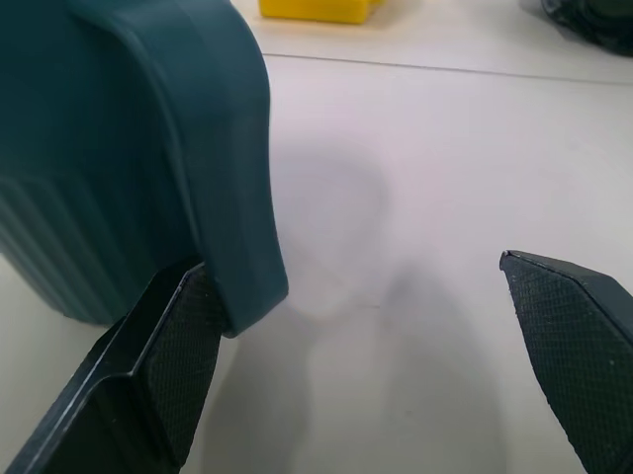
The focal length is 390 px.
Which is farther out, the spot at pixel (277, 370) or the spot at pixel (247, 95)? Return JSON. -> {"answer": "spot at pixel (277, 370)"}
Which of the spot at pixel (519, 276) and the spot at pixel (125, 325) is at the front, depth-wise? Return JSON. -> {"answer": "spot at pixel (125, 325)"}
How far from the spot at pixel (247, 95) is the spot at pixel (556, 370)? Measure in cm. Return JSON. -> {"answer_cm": 7.8}
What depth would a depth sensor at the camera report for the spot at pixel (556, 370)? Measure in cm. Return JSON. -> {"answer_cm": 7.6}
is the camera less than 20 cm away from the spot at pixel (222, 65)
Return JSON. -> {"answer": true}
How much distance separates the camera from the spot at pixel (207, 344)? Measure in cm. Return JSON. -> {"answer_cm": 7.6}
